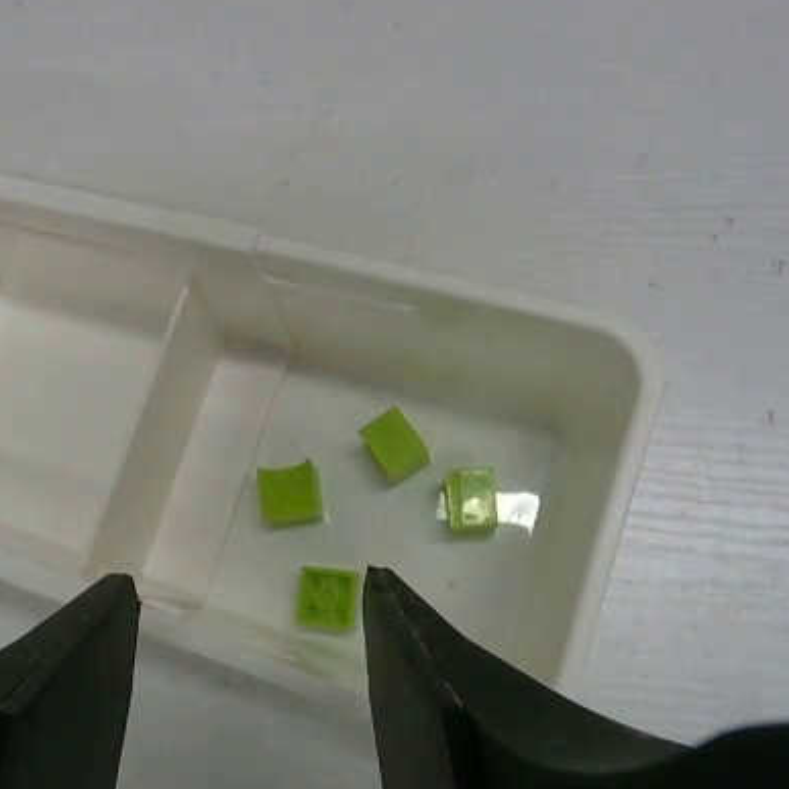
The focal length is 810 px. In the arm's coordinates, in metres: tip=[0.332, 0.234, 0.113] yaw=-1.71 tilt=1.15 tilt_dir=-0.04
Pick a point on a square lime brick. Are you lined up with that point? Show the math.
Square lime brick: pixel (329, 592)
Spot straight below the gripper: (327, 628)
Offset right in the picture ≈ 0.001 m
Offset up in the picture ≈ 0.009 m
Picture right, in the arm's axes = (cos(yaw), sin(yaw)) = (cos(-1.71), sin(-1.71)) = (-0.139, -0.990)
Picture up, in the arm's axes = (-sin(yaw), cos(yaw)) = (0.990, -0.139)
Move = offset right · picture right + offset up · picture up = 0.001 · (-0.139, -0.990) + 0.009 · (0.990, -0.139) = (0.009, -0.002) m
Goal = tip + move = (0.332, 0.234) + (0.009, -0.002) = (0.341, 0.232) m
Distance to move = √(0.009² + (-0.002)²) = 0.009 m
Lined up (within 0.02 m)? 0.009 < 0.02, so yes
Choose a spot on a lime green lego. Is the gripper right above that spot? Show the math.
Lime green lego: pixel (392, 443)
Spot straight below the gripper: (327, 628)
Offset right in the picture ≈ 0.021 m
Offset up in the picture ≈ 0.048 m
Picture right, in the arm's axes = (cos(yaw), sin(yaw)) = (cos(-1.71), sin(-1.71)) = (-0.139, -0.990)
Picture up, in the arm's axes = (-sin(yaw), cos(yaw)) = (0.990, -0.139)
Move = offset right · picture right + offset up · picture up = 0.021 · (-0.139, -0.990) + 0.048 · (0.990, -0.139) = (0.045, -0.027) m
Goal = tip + move = (0.332, 0.234) + (0.045, -0.027) = (0.377, 0.207) m
Distance to move = √(0.045² + (-0.027)²) = 0.052 m
Lined up (within 0.02 m)? 0.052 ≥ 0.02, so no
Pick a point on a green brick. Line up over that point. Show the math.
Green brick: pixel (288, 490)
Spot straight below the gripper: (327, 628)
Offset right in the picture ≈ -0.009 m
Offset up in the picture ≈ 0.038 m
Picture right, in the arm's axes = (cos(yaw), sin(yaw)) = (cos(-1.71), sin(-1.71)) = (-0.139, -0.990)
Picture up, in the arm's axes = (-sin(yaw), cos(yaw)) = (0.990, -0.139)
Move = offset right · picture right + offset up · picture up = -0.009 · (-0.139, -0.990) + 0.038 · (0.990, -0.139) = (0.039, 0.004) m
Goal = tip + move = (0.332, 0.234) + (0.039, 0.004) = (0.371, 0.238) m
Distance to move = √(0.039² + 0.004²) = 0.039 m
Lined up already (within 0.02 m)? 0.039 ≥ 0.02, so no
